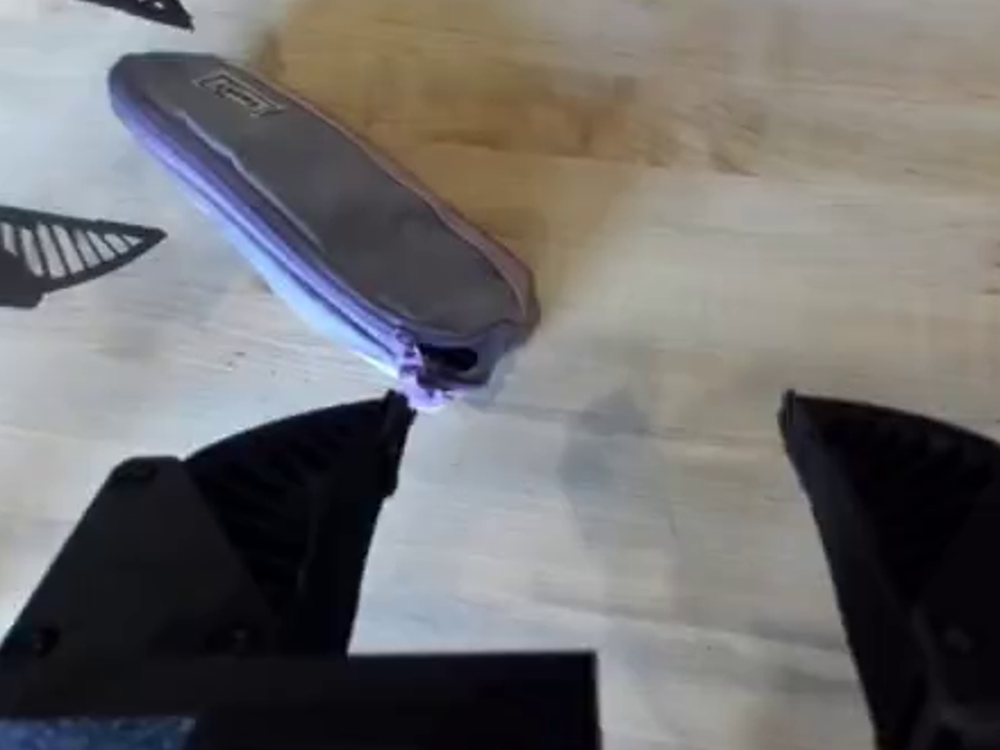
From this vantage point, how far off is the bag?
[A] 65.4cm
[B] 10.4cm
[C] 35.5cm
[D] 19.2cm
[C] 35.5cm

From where this photo was taken, how far away is the small sewn label?
[A] 39.3cm
[B] 61.7cm
[A] 39.3cm

The bag length?
[A] 36.3cm
[B] 21.2cm
[B] 21.2cm

